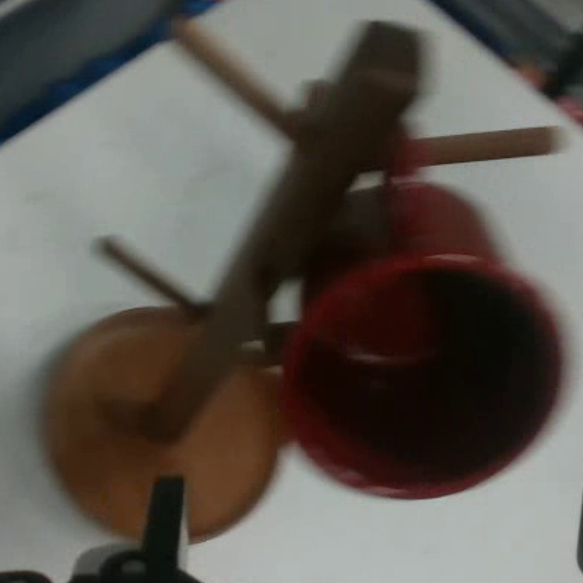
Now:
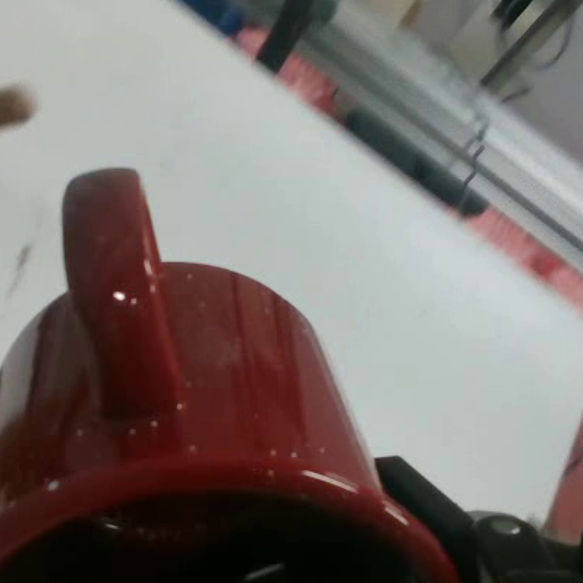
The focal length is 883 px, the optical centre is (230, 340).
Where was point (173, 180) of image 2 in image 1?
hidden
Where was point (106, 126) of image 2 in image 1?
hidden
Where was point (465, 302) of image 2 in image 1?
out of view
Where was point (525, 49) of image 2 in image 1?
out of view
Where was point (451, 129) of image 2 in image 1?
out of view
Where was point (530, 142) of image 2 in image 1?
out of view
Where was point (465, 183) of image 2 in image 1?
out of view
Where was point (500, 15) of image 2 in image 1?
out of view
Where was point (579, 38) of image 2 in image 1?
out of view
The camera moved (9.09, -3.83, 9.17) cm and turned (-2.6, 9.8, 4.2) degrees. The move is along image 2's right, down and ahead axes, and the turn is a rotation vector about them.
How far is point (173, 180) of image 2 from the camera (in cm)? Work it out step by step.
Match in image 1: hidden, so can't triangulate
Depth by eye ≈ 61.4 cm
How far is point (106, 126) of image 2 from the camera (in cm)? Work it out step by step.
Match in image 1: hidden, so can't triangulate
Depth by eye ≈ 61.2 cm
